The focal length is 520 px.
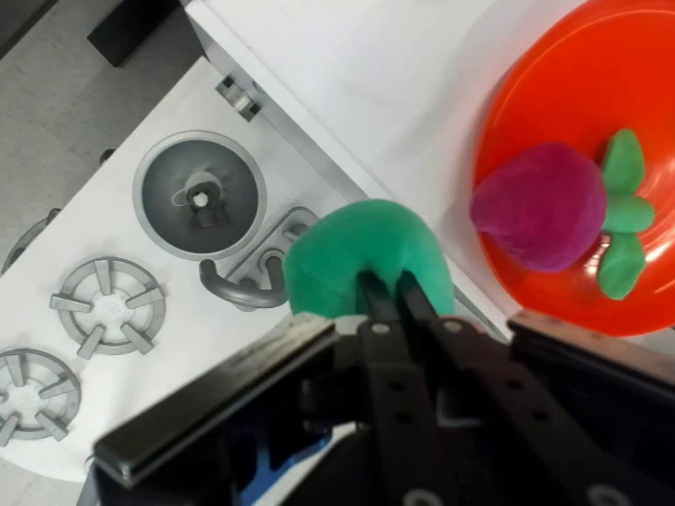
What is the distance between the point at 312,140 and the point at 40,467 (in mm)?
672

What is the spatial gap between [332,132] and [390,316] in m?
0.146

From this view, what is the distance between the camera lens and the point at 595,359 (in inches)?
4.58

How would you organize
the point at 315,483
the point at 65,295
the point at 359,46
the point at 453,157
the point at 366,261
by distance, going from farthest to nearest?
the point at 65,295
the point at 453,157
the point at 359,46
the point at 366,261
the point at 315,483

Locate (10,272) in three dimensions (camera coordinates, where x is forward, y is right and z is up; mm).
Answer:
(607, -401, -24)

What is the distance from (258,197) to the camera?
0.650m

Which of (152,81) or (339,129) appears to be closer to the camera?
(339,129)

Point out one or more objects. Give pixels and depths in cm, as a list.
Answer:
- purple toy (543, 207): 24.4 cm
- orange plate (673, 76): 28.3 cm
- sink (261, 187): 64.5 cm
- faucet (240, 289): 50.5 cm
- green ball (356, 242): 17.0 cm

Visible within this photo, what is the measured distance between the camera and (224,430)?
9.0 centimetres

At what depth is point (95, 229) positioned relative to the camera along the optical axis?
24.07 inches

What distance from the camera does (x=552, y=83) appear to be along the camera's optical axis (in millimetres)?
272

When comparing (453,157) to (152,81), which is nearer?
(453,157)

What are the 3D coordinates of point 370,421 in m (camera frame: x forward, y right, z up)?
(0.092, 0.006, -0.030)

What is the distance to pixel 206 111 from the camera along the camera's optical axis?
0.606 meters

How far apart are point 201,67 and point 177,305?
0.296 m

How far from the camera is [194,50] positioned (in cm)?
98.6

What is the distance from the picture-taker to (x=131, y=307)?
0.631 m

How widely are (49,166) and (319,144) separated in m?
0.921
